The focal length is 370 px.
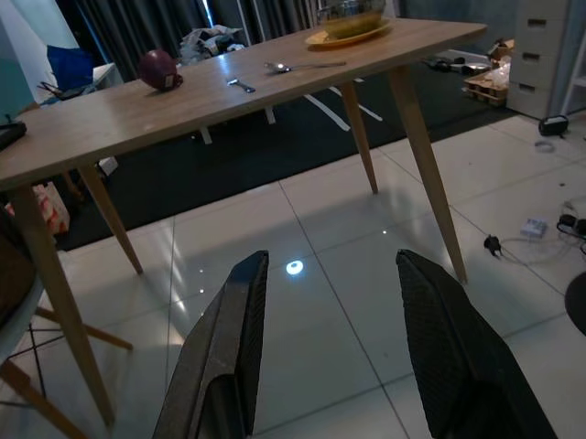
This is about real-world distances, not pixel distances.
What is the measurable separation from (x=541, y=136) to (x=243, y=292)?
1.88m

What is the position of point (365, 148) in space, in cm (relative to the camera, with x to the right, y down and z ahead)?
(26.6, -24.4, 136.5)

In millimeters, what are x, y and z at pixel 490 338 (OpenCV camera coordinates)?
(40, 25, 75)

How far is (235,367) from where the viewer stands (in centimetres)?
6.8

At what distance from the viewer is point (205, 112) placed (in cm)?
62.8

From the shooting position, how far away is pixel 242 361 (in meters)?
0.07

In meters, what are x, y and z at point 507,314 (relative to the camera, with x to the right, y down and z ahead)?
(0.543, 0.249, 0.943)

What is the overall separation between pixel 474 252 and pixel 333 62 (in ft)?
2.52

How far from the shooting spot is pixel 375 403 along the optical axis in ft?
2.75

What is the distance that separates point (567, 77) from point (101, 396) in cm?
201.2

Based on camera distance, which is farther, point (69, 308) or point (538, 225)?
point (538, 225)

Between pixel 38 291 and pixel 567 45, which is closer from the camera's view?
pixel 38 291

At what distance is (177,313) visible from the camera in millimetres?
1210

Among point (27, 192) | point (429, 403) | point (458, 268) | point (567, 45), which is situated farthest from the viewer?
point (567, 45)

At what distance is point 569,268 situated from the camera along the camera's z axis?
1.02m

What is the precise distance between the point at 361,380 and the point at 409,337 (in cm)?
87.1

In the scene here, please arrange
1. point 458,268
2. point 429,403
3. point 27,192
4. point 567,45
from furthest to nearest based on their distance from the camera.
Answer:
point 567,45, point 458,268, point 27,192, point 429,403

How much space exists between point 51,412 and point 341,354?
668 millimetres

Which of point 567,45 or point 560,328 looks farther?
point 567,45

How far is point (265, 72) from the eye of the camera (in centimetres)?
76.7

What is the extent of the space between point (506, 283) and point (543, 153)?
763 millimetres

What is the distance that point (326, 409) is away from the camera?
852 mm

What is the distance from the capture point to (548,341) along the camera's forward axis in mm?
863
